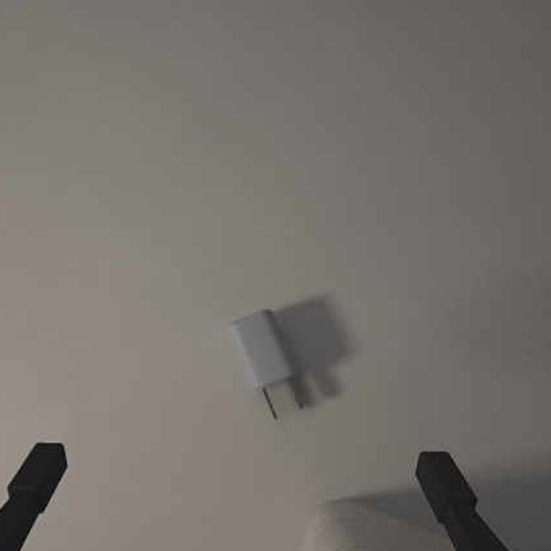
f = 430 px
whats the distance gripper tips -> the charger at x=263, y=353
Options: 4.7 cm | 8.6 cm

8.6 cm

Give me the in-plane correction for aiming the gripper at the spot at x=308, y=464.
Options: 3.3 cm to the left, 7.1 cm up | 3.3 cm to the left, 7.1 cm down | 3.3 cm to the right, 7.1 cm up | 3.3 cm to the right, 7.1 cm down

3.3 cm to the right, 7.1 cm down

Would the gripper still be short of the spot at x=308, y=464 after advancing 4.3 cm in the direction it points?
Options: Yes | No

Yes

